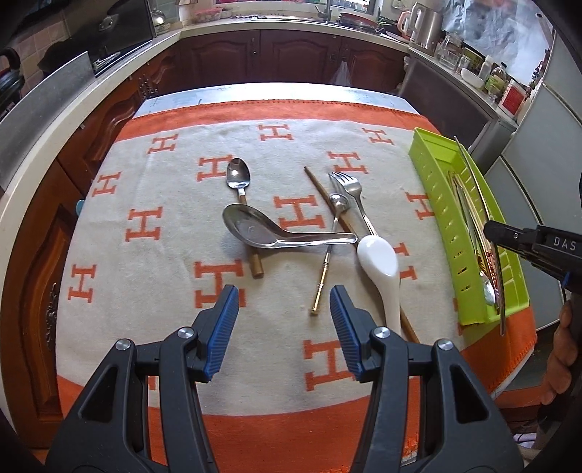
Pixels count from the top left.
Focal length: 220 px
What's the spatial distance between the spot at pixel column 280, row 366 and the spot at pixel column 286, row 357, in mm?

9 millimeters.

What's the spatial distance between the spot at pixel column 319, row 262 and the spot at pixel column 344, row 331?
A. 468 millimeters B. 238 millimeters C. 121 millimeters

C. 121 millimeters

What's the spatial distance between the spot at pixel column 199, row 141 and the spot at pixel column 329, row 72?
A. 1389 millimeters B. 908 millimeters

B. 908 millimeters

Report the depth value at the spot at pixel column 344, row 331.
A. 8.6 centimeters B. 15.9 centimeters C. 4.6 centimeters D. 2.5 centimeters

A. 8.6 centimeters

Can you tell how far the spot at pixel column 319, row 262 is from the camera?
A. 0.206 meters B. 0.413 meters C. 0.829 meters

A. 0.206 meters

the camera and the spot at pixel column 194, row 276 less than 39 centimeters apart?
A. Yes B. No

A. Yes

